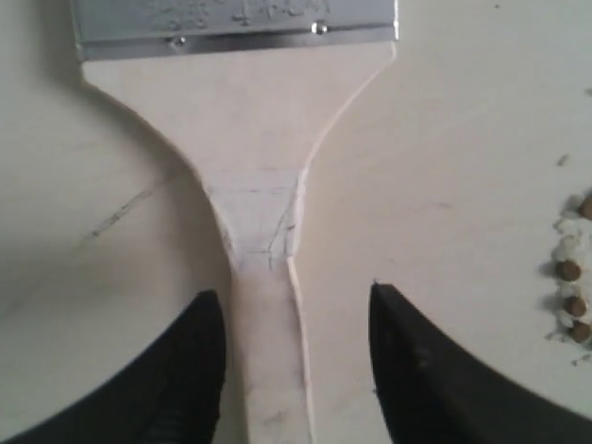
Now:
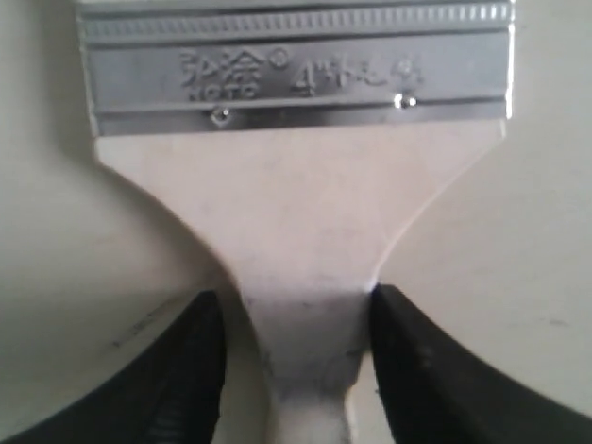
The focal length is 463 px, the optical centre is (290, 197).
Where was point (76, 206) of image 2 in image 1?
[63, 118]
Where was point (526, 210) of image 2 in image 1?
[415, 116]
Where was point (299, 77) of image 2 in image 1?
[238, 10]
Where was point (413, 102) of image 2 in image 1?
[325, 29]
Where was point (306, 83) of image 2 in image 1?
[243, 15]
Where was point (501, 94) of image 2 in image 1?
[391, 21]
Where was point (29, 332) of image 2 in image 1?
[29, 222]
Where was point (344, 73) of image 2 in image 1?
[271, 6]
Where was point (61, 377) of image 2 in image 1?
[56, 260]
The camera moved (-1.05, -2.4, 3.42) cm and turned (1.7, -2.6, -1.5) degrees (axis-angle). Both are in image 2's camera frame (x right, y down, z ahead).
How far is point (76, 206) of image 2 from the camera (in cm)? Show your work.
In image 1: (63, 118)
Lens distortion: small
Without the rotation = (63, 118) rotated by (-1.7, 2.6, 1.5) degrees = (91, 128)
Disparity in y = 128 − 206 = -78 px
Pixels from centre = 128 − 197 = -69 px
Depth = (focal length × move down − pixels from centre × move ahead) ÷ disparity = (463 × (-2.4) − (-69) × 3.42) ÷ (-78) = (-1111.2 − (-235.98)) ÷ (-78) = -875.22 ÷ (-78) = 11.2 cm
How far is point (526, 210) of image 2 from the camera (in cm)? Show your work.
In image 1: (415, 116)
Lens distortion: small
Without the rotation = (415, 116) rotated by (-1.7, 2.6, 1.5) degrees = (439, 133)
Disparity in x = 439 − 526 = -87 px
Pixels from centre = 439 − 290 = 149 px
Depth = (focal length × move right − pixels from centre × move ahead) ÷ disparity = (463 × (-1.05) − 149 × 3.42) ÷ (-87) = (-486.15 − 509.58) ÷ (-87) = -995.73 ÷ (-87) = 11.4 cm
